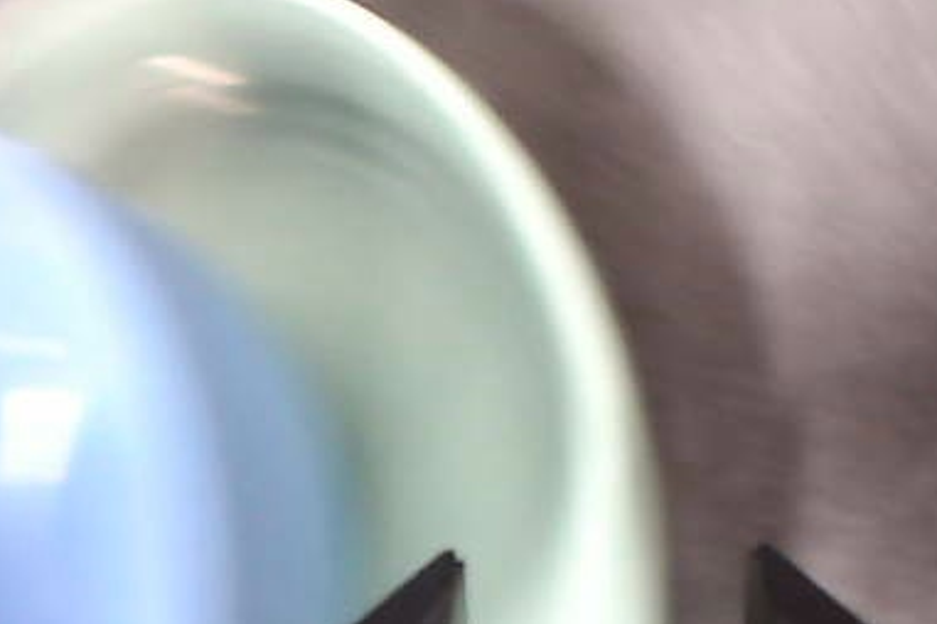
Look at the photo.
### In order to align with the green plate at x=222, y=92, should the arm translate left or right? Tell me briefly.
Looks like left.

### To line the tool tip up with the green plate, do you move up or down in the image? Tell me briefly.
Up, in the image.

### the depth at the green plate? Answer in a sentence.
The depth is 21.2 centimetres.

